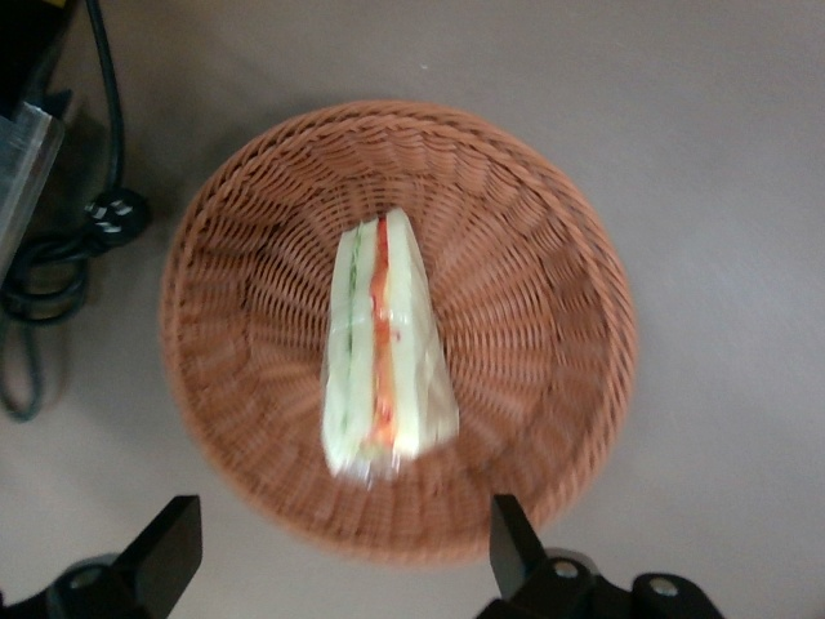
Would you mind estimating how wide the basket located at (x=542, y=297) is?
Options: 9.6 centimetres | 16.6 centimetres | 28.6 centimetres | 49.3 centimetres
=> 28.6 centimetres
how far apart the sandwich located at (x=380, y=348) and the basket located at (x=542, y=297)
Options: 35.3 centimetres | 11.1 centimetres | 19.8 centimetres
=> 11.1 centimetres
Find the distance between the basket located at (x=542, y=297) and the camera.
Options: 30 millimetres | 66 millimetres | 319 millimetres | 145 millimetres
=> 319 millimetres
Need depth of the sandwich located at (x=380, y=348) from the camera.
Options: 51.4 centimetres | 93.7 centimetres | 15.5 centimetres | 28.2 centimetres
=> 28.2 centimetres
